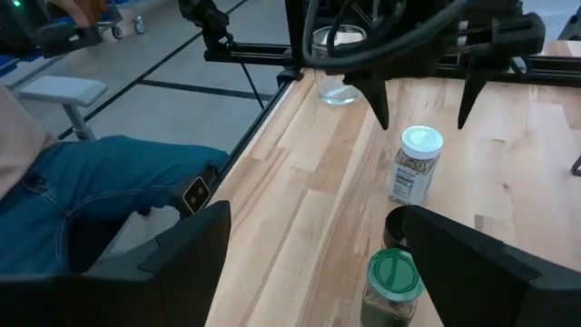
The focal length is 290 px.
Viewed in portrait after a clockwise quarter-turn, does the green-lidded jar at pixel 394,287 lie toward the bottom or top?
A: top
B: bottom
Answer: B
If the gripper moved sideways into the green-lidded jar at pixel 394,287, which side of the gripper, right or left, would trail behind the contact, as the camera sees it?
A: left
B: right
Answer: A
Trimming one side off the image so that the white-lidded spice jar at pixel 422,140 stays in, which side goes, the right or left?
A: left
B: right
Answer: A
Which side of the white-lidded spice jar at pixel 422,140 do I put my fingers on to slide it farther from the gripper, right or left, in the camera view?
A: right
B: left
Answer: B
